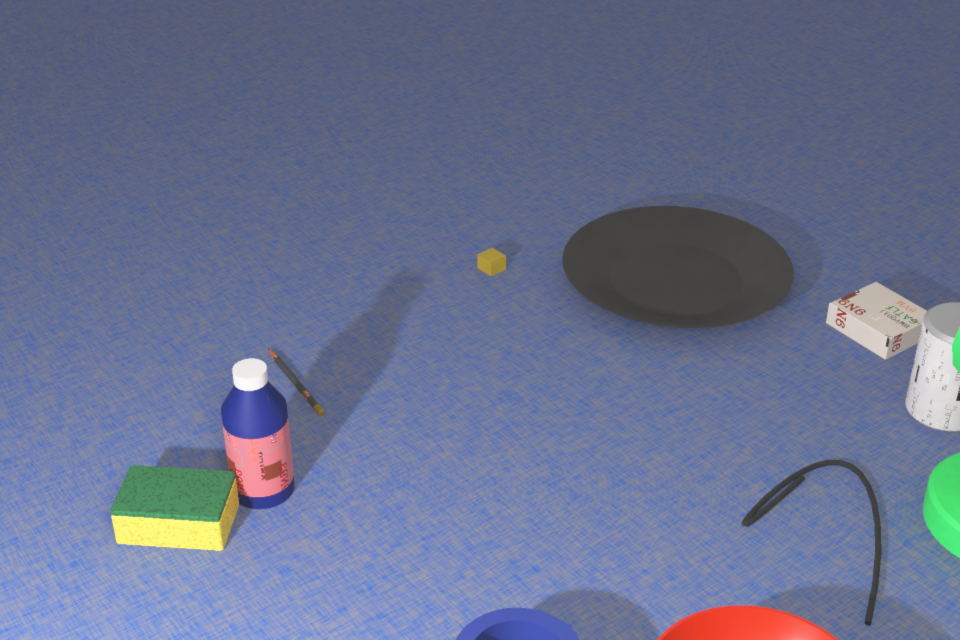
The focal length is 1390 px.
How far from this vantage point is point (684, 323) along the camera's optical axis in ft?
4.921

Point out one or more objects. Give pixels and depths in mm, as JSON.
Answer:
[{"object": "sponge", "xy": [175, 507], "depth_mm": 1223}, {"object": "pen", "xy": [297, 383], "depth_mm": 1428}]

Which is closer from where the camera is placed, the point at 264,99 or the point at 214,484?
the point at 214,484

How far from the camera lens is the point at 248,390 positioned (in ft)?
4.008

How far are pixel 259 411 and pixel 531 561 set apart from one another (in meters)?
0.274

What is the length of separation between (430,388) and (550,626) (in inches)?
15.38

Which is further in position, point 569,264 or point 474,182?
point 474,182

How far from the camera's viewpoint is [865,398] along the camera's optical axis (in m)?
1.420

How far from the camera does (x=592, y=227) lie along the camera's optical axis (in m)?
1.657

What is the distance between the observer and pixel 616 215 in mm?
1679

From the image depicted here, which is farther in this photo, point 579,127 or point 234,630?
point 579,127

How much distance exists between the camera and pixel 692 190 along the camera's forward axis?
5.832ft

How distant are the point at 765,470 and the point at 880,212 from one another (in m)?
0.540

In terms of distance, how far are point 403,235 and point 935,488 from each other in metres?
0.709

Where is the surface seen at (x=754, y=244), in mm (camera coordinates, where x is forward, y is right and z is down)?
(1636, 322, -89)

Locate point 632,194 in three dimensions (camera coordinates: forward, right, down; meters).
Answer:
(1.769, 0.194, -0.159)

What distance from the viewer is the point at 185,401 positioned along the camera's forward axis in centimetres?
141.4

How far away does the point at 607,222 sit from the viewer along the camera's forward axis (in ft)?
5.476
